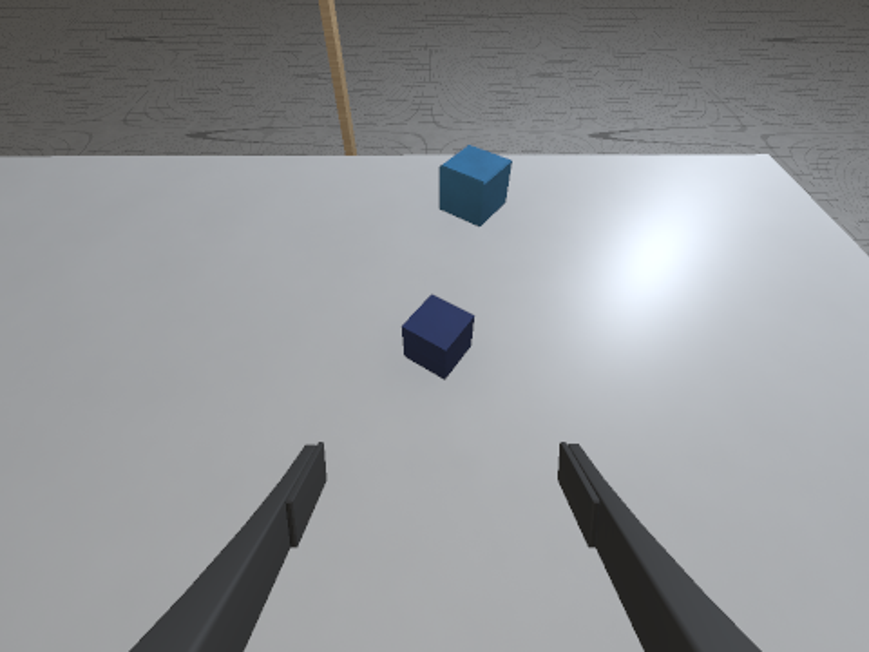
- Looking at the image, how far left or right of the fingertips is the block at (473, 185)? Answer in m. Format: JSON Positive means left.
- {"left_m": -0.027}
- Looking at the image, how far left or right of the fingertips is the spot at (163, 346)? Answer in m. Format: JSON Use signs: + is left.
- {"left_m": 0.191}
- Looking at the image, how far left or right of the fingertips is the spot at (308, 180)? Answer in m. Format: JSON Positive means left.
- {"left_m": 0.132}
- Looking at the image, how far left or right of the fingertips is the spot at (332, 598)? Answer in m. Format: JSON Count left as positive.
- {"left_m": 0.051}
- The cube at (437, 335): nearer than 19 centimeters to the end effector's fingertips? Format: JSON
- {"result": true}
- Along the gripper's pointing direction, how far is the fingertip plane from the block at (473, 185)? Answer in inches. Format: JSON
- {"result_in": 10.3}
